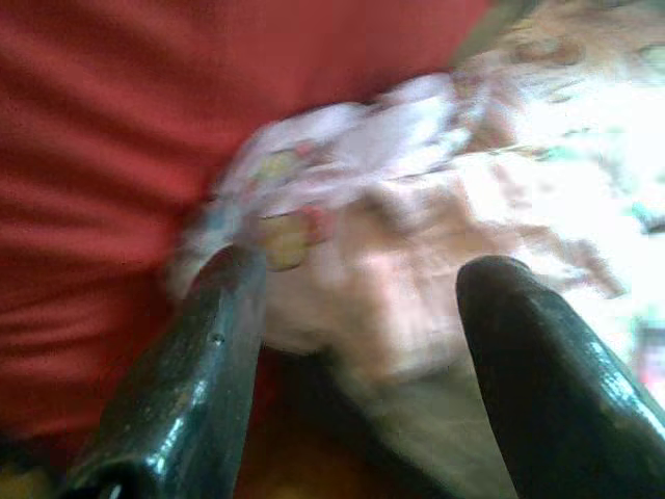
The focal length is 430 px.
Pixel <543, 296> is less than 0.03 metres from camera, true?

no

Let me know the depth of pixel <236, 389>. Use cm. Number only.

6.8

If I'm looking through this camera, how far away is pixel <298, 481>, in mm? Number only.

812

